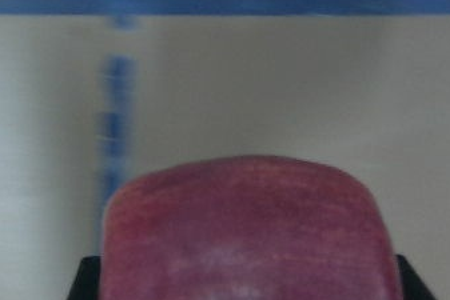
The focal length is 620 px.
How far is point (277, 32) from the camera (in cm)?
26.9
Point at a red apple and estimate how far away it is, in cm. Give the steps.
Position in the image: (250, 270)
Edge pixels: (102, 267), (395, 267)
Size in the image = 395 - 102 = 293 px
Physical size: about 6.6 cm
Depth = focal length * physical size / size in the image = 620 * 6.6 / 293 = 14.0 cm
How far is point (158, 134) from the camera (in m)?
0.276
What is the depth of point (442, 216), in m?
0.296
